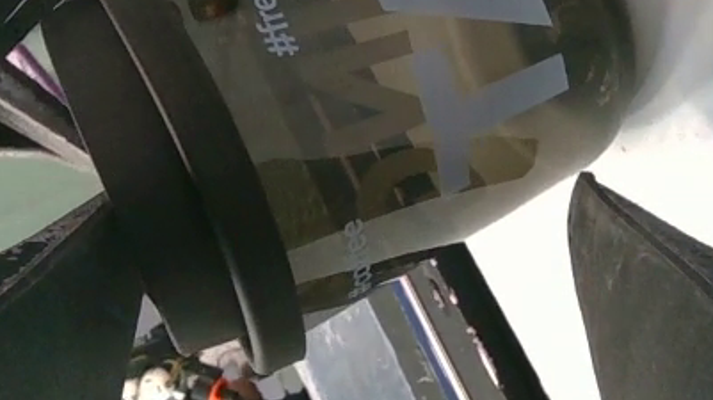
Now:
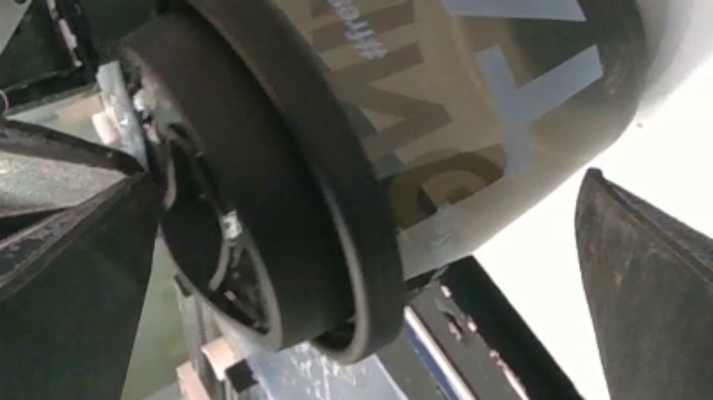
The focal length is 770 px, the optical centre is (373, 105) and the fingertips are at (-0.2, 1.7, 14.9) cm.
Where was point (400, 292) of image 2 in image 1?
[295, 305]
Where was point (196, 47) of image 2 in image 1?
[97, 34]
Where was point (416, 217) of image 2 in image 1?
[316, 234]
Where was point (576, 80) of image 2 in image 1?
[533, 93]
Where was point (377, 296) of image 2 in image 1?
[266, 311]
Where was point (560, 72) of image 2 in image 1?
[513, 82]
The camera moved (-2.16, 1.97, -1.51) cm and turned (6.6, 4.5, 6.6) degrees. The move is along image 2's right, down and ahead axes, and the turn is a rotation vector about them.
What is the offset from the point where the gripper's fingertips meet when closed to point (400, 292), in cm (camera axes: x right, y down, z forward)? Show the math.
Match in image 1: (295, 305)
Lens distortion: small
With the camera's turn undone = (295, 305) rotated by (-6.6, -4.5, -6.6) degrees = (259, 417)
Parallax in x = 259 - 400 = -141 px
Pixels from centre = 259 - 373 = -114 px
Depth = (focal length · move right - pixels from centre · move ahead) / parallax = (770 · (-2.16) - (-114) · (-1.51)) / (-141) = (-1663.2 - 172.14) / (-141) = -1835.34 / (-141) = 13.0 cm
Right of the camera = (x - centre x) · depth / focal length = (400 - 373) · 13.0 / 770 = 0.5 cm
Down from the camera = (y - centre y) · depth / focal length = (292 - 105) · 13.0 / 770 = 3.2 cm
Offset = (right, down, depth) - fingertips = (0.5, 3.2, 13.0) - (-0.2, 1.7, 14.9) = (0.7, 1.5, -1.9) cm
Would the fingertips close on that exact spot? yes
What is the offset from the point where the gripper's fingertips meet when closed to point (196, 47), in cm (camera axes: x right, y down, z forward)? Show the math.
Match in image 1: (97, 34)
Lens distortion: small
With the camera's turn undone = (97, 34) rotated by (-6.6, -4.5, -6.6) degrees = (26, 159)
Parallax in x = 26 - 196 = -170 px
Pixels from centre = 26 - 373 = -347 px
Depth = (focal length · move right - pixels from centre · move ahead) / parallax = (770 · (-2.16) - (-347) · (-1.51)) / (-170) = (-1663.2 - 523.97) / (-170) = -2187.17 / (-170) = 12.9 cm
Right of the camera = (x - centre x) · depth / focal length = (196 - 373) · 12.9 / 770 = -3.0 cm
Down from the camera = (y - centre y) · depth / focal length = (47 - 105) · 12.9 / 770 = -1.0 cm
Offset = (right, down, depth) - fingertips = (-3.0, -1.0, 12.9) - (-0.2, 1.7, 14.9) = (-2.8, -2.7, -2.0) cm
Would the fingertips close on that exact spot? no
